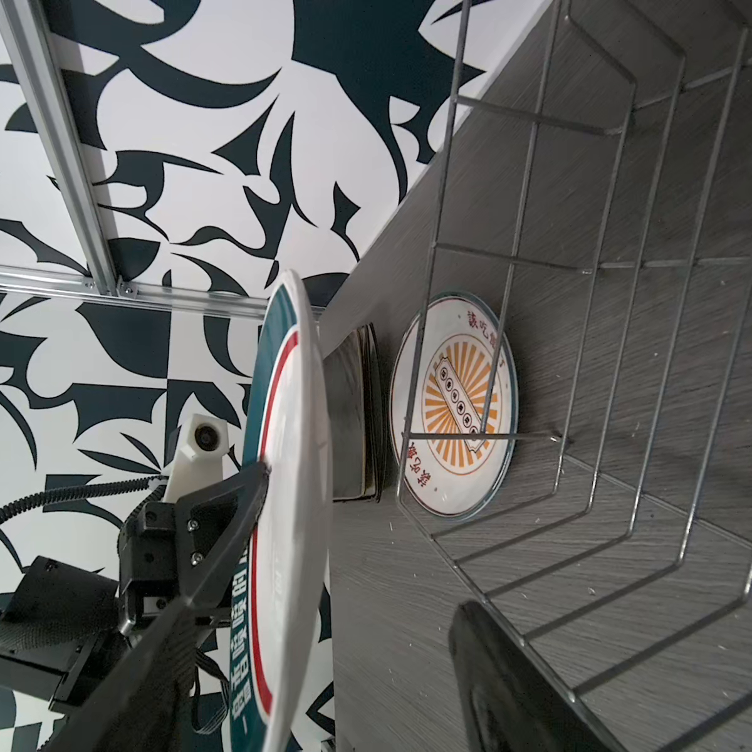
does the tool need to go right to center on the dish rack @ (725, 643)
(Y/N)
Y
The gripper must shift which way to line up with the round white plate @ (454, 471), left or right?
Confirmed: right.
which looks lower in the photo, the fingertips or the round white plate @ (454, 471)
In the photo, the fingertips appear lower than the round white plate @ (454, 471).
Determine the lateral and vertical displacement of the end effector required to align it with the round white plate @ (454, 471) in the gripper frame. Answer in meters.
You'd move 0.129m to the right and 0.170m down.
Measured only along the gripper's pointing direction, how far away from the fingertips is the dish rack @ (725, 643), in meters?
Approximately 0.065m.
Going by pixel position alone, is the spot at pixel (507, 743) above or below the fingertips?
In the picture, the spot at pixel (507, 743) is below the fingertips.
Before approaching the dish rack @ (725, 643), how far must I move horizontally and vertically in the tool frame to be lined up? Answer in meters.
It's 0.197m to the right and 0.111m down.
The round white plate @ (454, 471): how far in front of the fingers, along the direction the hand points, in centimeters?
26.5cm ahead.
